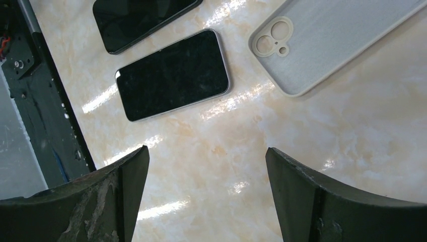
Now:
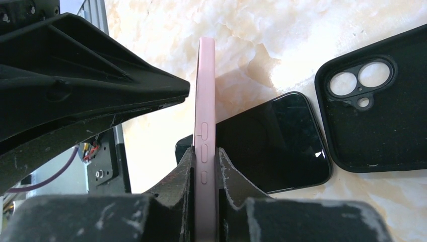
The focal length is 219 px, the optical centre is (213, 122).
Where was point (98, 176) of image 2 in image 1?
[18, 67]
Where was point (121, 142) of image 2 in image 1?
[37, 31]
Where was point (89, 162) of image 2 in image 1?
[4, 60]
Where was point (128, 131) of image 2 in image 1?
[43, 17]
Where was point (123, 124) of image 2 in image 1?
[34, 9]
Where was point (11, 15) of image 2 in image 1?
out of view
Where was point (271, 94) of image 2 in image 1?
out of view
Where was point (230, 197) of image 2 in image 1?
on the gripper
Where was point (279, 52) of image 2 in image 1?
out of view
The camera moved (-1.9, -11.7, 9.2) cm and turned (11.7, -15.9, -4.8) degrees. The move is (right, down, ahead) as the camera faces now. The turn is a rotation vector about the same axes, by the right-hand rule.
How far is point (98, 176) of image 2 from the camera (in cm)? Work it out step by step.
Match in image 1: (18, 67)
Lens distortion: small
Corrected for the turn = (18, 67) rotated by (-11.7, 15.9, 4.8) degrees = (114, 108)
Disparity in y = 108 - 176 = -68 px
Pixels from centre = 108 - 122 = -14 px
Depth = (focal length × move down - pixels from centre × move ahead) / disparity = (219 × (-11.7) - (-14) × 9.2) / (-68) = (-2562.3 - (-128.8)) / (-68) = -2433.5 / (-68) = 35.8 cm
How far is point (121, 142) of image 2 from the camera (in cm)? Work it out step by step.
Match in image 1: (37, 31)
Lens distortion: small
Corrected for the turn = (37, 31) rotated by (-11.7, 15.9, 4.8) degrees = (132, 80)
Disparity in y = 80 - 142 = -62 px
Pixels from centre = 80 - 122 = -42 px
Depth = (focal length × move down - pixels from centre × move ahead) / disparity = (219 × (-11.7) - (-42) × 9.2) / (-62) = (-2562.3 - (-386.4)) / (-62) = -2175.9 / (-62) = 35.1 cm
